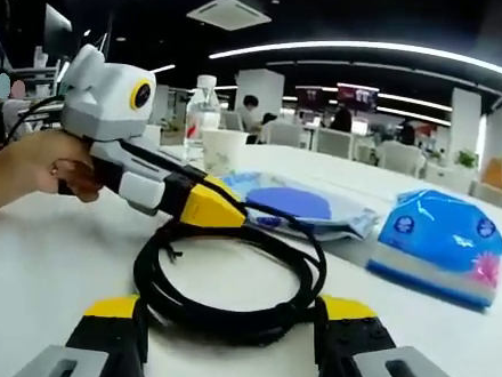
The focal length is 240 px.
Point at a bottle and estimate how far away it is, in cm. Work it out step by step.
Position in the image: (202, 107)
Opposite edges: (186, 118), (219, 119)
Apparent size = √((219 - 186)² + (119 - 118)²) = 33 px
Real size ≈ 5.7 cm
Distance = focal length · real size / apparent size = 240 · 5.7 / 33 = 41.5 cm
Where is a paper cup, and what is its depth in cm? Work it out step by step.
Position in the image: (223, 146)
Opposite edges: (203, 152), (241, 152)
Apparent size = 241 - 203 = 38 px
Real size ≈ 5.8 cm
Distance = focal length · real size / apparent size = 240 · 5.8 / 38 = 36.6 cm
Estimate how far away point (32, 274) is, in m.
0.13
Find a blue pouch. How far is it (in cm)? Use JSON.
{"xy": [415, 241], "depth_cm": 14.5}
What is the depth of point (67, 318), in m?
0.10
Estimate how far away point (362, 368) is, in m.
0.05
